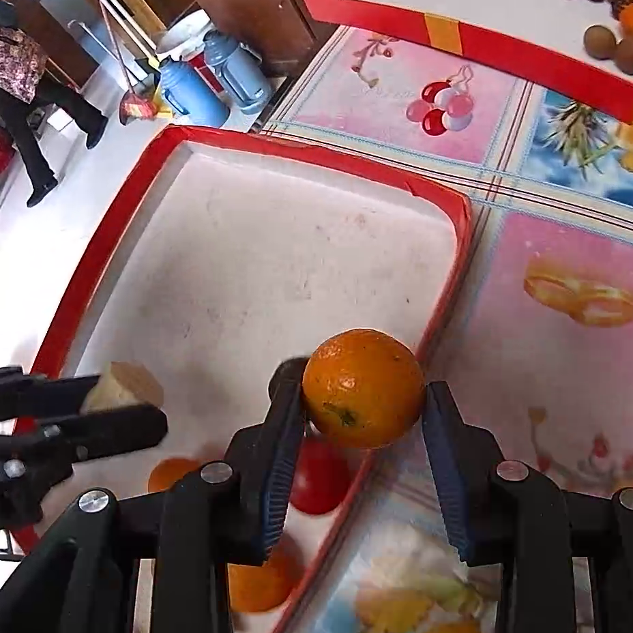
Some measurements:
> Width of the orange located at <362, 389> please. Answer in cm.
3.4cm
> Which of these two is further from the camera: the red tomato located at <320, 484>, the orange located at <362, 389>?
the red tomato
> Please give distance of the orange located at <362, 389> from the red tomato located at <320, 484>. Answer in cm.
6.7cm
